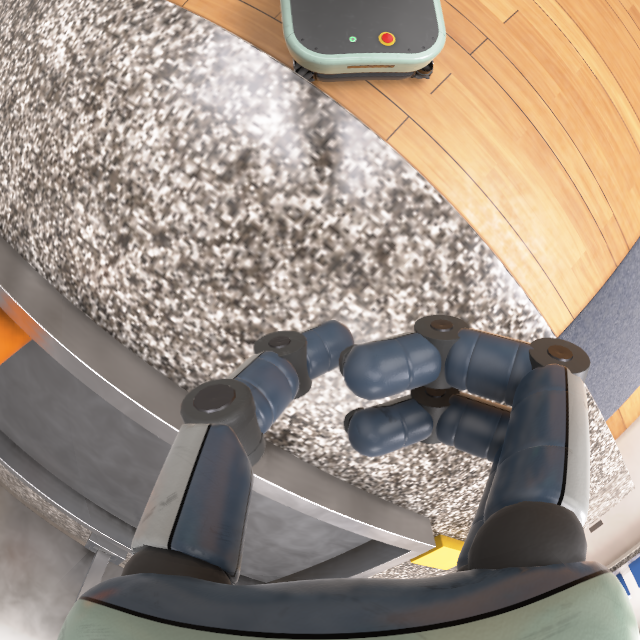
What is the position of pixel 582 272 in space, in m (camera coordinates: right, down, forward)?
(1.262, -0.228, 1.214)

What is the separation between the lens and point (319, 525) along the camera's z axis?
44.9 centimetres

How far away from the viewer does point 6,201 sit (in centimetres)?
25.1

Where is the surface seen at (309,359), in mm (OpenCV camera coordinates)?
(-4, 13, 110)

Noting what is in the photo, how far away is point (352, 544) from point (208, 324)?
0.454 meters

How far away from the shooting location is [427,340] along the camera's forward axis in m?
0.083

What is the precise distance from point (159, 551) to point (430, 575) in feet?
2.842

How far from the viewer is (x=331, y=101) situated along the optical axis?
228 mm

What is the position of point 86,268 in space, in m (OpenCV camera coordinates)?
(-0.253, -0.056, 0.290)

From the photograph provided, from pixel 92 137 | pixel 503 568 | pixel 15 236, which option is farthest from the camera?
pixel 15 236

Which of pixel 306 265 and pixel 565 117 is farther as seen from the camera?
pixel 565 117

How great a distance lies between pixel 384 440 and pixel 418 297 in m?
0.233

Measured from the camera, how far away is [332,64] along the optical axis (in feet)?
2.399

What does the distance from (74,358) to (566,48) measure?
6.102ft

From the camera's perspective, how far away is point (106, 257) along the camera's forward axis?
28.6 centimetres

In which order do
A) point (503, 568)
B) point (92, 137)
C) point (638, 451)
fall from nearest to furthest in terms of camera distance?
point (503, 568) < point (92, 137) < point (638, 451)

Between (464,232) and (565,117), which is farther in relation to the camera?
(565,117)

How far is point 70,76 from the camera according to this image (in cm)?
19.9

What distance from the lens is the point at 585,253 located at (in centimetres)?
117.4

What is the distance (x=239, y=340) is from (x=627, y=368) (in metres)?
2.377

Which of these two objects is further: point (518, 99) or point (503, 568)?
point (518, 99)

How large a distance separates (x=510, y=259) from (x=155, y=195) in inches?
53.22

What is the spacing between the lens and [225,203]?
0.266 metres
